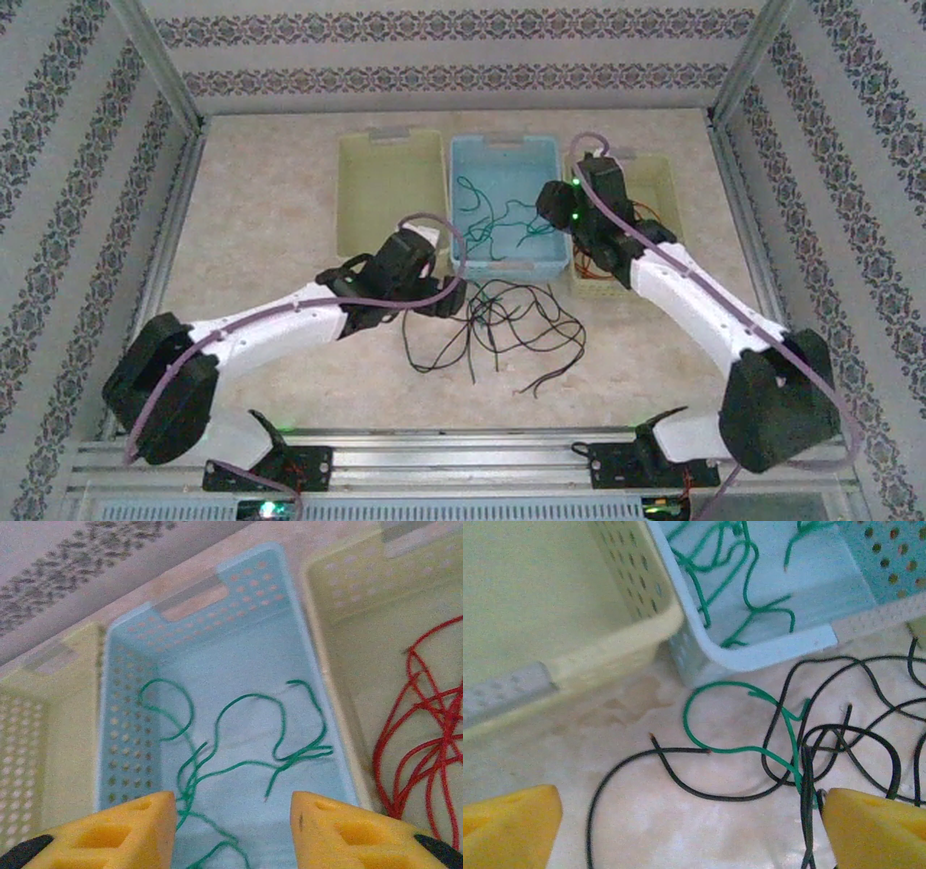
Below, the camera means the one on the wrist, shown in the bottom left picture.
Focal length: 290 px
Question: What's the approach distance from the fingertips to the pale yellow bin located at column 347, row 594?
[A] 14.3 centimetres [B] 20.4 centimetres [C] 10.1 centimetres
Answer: B

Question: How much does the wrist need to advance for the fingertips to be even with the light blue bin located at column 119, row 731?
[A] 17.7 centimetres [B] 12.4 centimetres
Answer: A

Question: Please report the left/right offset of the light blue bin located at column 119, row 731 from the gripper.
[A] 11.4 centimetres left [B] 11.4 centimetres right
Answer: A

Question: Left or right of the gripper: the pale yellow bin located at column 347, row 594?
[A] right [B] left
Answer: A

